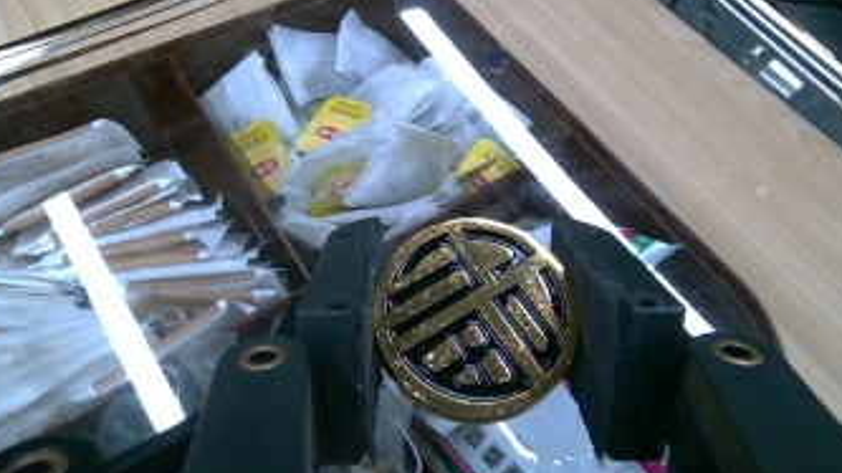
Give me the range from the camera to the round gold-and-black medallion.
(A) 4 inches
(B) 2 inches
Answer: (A)
